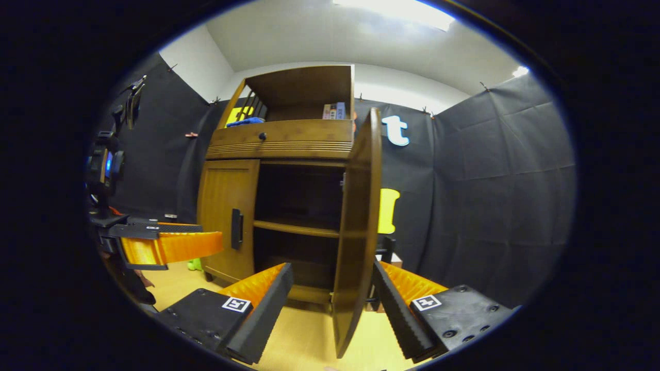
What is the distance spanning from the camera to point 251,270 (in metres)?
0.456

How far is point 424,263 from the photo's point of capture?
2.930 ft

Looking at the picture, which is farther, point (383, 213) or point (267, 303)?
point (383, 213)

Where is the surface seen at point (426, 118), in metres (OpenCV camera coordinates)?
(0.760, -0.642, 1.050)

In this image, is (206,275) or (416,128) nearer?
(206,275)

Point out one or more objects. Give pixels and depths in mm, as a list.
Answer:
- closed door (227, 216): 476 mm

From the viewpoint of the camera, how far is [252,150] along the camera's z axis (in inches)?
19.52

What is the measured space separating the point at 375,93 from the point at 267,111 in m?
1.033

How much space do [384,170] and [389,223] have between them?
0.384 m

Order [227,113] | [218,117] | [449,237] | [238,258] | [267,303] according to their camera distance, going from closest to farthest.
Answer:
[267,303]
[238,258]
[227,113]
[449,237]
[218,117]

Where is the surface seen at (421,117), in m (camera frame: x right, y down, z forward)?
(0.723, -0.659, 1.069)

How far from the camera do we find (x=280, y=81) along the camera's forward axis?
0.708m

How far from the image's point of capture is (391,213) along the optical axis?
38.65 inches

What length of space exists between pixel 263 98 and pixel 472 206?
57.61 inches

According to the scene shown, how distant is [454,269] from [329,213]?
0.844m

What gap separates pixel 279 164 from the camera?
51.2 cm

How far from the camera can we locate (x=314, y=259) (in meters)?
0.774

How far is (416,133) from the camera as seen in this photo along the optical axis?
1035mm
